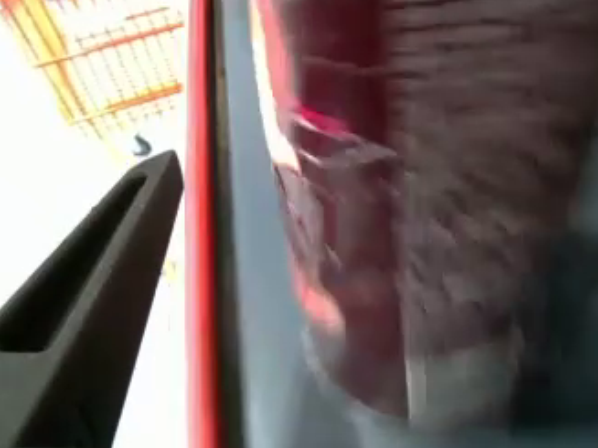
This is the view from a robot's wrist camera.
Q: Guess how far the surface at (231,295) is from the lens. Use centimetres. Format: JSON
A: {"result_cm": 20.4}
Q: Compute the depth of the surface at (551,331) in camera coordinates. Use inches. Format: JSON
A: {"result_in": 6.8}
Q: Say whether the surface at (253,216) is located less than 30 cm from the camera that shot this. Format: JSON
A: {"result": true}
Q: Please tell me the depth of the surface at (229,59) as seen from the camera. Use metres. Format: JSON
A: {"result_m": 0.280}
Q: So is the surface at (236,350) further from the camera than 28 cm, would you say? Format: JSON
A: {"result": false}
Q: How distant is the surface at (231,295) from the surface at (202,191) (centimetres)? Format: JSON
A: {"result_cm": 4.7}
